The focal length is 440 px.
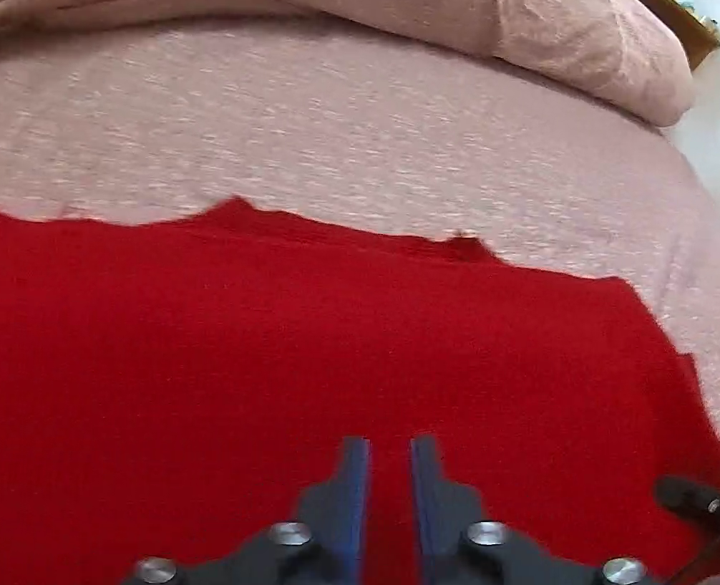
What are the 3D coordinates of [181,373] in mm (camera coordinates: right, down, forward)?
(-75, 32, 172)

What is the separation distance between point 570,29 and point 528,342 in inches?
20.96

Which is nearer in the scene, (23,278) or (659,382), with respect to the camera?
(23,278)

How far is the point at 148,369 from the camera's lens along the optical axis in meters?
0.169

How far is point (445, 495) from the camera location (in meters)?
0.092

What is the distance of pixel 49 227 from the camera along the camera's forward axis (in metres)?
0.196

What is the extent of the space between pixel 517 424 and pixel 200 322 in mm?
160

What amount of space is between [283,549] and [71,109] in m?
0.360

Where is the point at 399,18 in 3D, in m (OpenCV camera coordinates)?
(0.040, -0.320, 0.438)

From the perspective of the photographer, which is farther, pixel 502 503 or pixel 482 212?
pixel 482 212

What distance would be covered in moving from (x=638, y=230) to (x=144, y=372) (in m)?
0.485

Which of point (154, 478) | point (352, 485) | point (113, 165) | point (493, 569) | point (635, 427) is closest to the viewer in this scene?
point (493, 569)

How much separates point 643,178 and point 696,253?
130 millimetres

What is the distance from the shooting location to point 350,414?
0.184 meters

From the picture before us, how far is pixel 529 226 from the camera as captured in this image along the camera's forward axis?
1.150 feet

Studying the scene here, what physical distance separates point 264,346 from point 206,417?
0.132 ft

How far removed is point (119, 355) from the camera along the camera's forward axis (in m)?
0.168

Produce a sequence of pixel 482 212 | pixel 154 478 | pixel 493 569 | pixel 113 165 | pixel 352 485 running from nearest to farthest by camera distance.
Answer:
pixel 493 569 < pixel 352 485 < pixel 154 478 < pixel 113 165 < pixel 482 212

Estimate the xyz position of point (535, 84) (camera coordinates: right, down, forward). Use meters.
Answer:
(0.242, -0.302, 0.541)

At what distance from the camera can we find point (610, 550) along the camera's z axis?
0.562 feet

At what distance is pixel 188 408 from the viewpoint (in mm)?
166

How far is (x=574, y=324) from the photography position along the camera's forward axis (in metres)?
0.257
